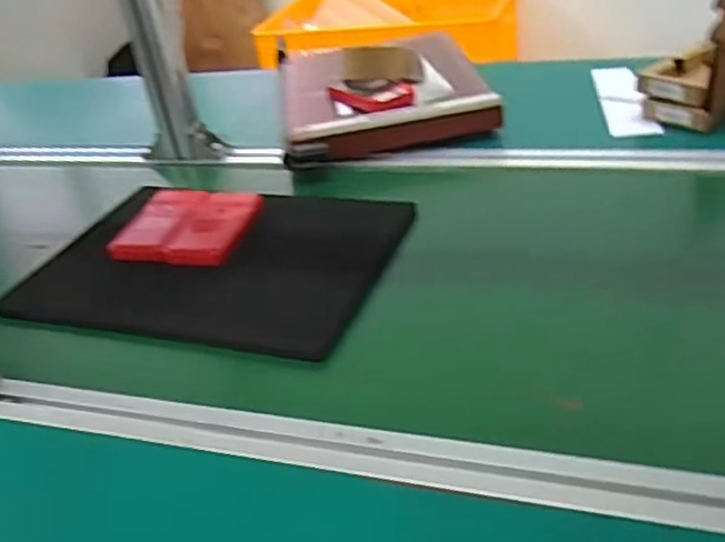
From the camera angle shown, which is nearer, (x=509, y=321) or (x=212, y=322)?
(x=212, y=322)

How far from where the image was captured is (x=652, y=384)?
39.54 inches

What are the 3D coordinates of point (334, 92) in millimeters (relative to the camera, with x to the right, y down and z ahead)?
(-35, -222, 920)

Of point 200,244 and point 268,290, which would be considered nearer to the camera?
point 268,290

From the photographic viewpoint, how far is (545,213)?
96.1cm

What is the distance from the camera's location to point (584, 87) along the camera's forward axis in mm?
940

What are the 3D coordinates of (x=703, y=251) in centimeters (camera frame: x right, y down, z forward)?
(42.0, -2.4, 91.4)

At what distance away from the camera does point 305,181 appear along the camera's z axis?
87.6cm

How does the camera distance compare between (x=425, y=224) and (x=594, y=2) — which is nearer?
(x=425, y=224)

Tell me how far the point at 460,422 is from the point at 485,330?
0.134 metres

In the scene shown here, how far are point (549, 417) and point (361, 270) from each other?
20.09 inches

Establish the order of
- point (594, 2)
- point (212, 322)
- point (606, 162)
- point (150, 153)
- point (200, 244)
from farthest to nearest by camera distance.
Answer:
point (594, 2) > point (150, 153) > point (606, 162) > point (200, 244) > point (212, 322)

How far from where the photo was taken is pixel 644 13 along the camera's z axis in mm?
1862

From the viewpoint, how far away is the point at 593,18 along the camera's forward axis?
1954mm

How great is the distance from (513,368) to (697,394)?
0.244 metres

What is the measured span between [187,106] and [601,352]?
2.071 ft

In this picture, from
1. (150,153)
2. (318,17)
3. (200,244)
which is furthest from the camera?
(318,17)

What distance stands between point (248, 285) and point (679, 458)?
0.691 meters

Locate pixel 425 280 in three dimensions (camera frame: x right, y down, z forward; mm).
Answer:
(83, 12, 979)

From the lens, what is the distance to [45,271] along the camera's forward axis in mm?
713

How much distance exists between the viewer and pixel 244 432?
0.525 meters

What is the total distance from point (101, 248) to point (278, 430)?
32.4cm

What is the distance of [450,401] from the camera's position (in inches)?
40.31
